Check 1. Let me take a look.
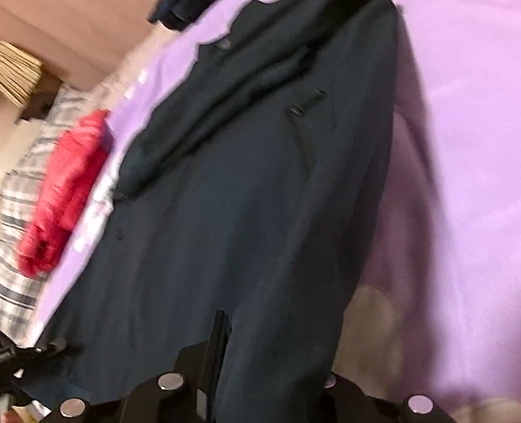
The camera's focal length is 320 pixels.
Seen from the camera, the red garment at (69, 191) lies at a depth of 80.9 cm.
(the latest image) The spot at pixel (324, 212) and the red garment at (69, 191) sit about 90.6 cm from each other.
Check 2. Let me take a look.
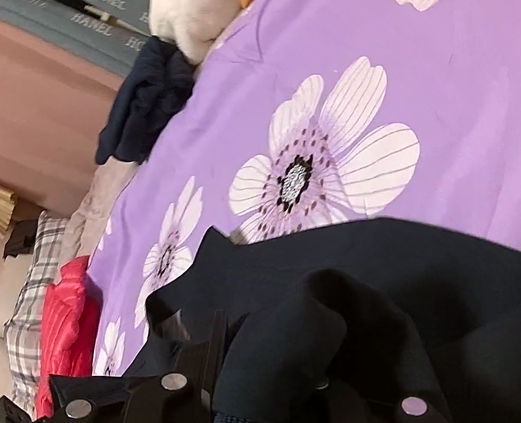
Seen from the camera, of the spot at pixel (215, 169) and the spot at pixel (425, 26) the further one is the spot at pixel (215, 169).
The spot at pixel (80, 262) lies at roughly 86.7 cm from the camera.
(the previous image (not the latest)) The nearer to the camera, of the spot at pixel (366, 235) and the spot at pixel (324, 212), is the spot at pixel (324, 212).
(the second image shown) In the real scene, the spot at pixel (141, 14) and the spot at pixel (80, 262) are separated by 94.3 cm, point to point.
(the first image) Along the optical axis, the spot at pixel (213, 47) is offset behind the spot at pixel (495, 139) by 42.3 cm.
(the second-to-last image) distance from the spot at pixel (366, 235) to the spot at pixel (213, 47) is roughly 53.7 cm
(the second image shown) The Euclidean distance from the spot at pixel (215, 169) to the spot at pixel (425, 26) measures 33.4 cm.
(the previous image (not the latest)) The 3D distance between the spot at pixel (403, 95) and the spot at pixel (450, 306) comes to 13.7 cm.
